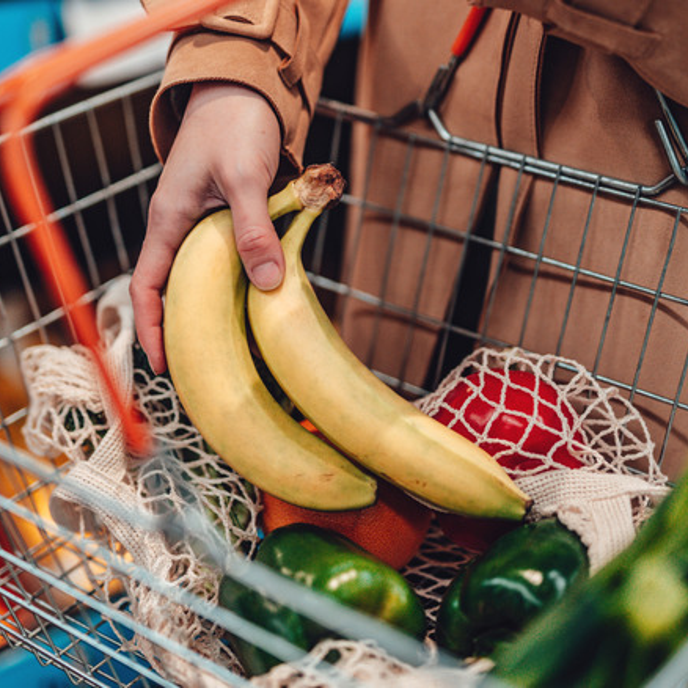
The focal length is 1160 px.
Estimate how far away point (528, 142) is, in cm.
70.1
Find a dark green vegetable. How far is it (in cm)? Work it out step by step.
Location: (325, 578)
Edges: (220, 602), (406, 580)
Span in the image = sqrt((406 - 220)^2 + (602 - 580)^2) = 187 px
Real span: about 8.3 cm
Depth = focal length * real span / span in the image = 1160 * 8.3 / 187 = 51.5 cm
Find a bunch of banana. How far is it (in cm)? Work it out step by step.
Location: (307, 379)
Edges: (178, 256), (520, 517)
Span in the image = sqrt((520 - 178)^2 + (517 - 256)^2) = 430 px
Real span: about 21.3 cm
Depth = focal length * real span / span in the image = 1160 * 21.3 / 430 = 57.5 cm
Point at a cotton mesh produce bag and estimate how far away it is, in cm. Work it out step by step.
Location: (233, 500)
Edges: (54, 490), (666, 481)
Span in the image = sqrt((666 - 54)^2 + (490 - 481)^2) = 612 px
Real span: about 31.9 cm
Depth = focal length * real span / span in the image = 1160 * 31.9 / 612 = 60.5 cm
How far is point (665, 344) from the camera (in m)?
0.669
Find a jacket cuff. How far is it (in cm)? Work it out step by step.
Location: (237, 71)
Edges: (162, 77), (310, 99)
Span in the image = sqrt((310 - 162)^2 + (99 - 77)^2) = 150 px
Real span: about 8.2 cm
Depth = focal length * real span / span in the image = 1160 * 8.2 / 150 = 63.4 cm
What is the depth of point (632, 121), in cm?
64.8
